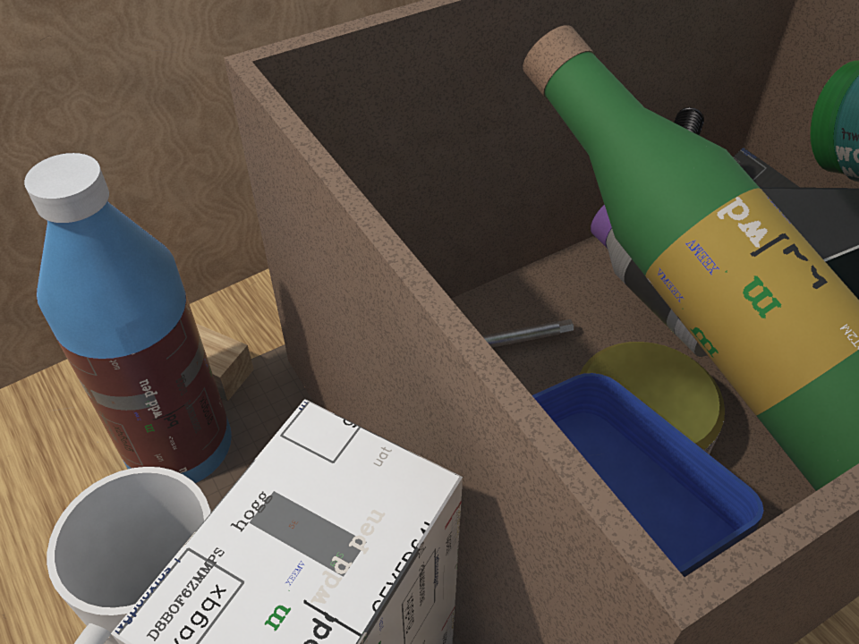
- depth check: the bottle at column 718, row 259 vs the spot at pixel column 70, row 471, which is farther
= spot at pixel column 70, row 471
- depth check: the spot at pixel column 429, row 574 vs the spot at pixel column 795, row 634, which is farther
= spot at pixel column 795, row 634
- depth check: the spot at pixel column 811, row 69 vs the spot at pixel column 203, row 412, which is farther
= spot at pixel column 811, row 69
